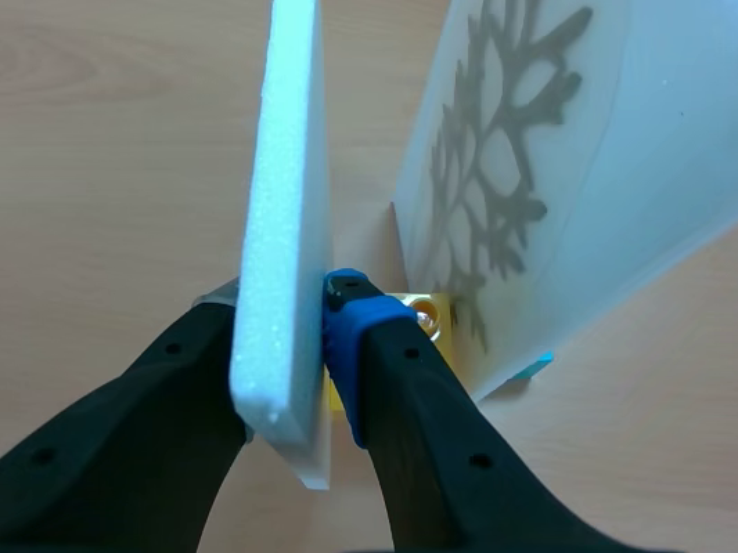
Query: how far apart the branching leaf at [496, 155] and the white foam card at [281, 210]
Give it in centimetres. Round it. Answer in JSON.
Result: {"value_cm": 5}
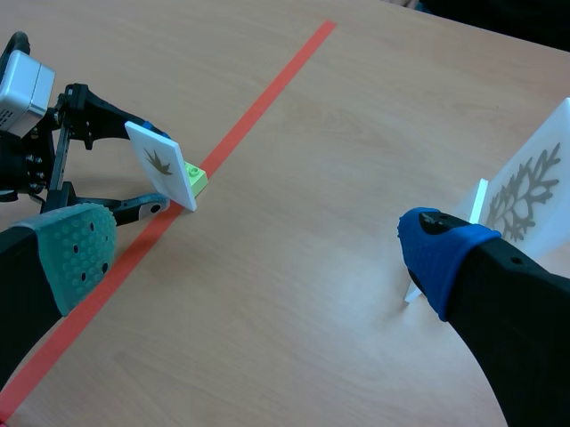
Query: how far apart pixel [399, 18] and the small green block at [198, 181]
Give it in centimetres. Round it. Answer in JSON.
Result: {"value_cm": 42}
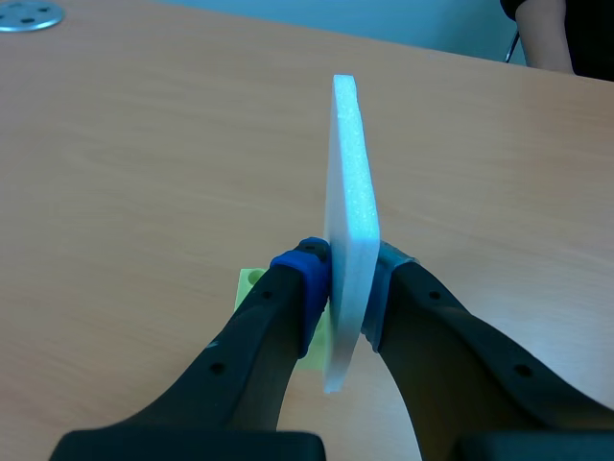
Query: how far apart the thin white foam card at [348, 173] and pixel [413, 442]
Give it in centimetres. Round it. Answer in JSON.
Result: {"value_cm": 13}
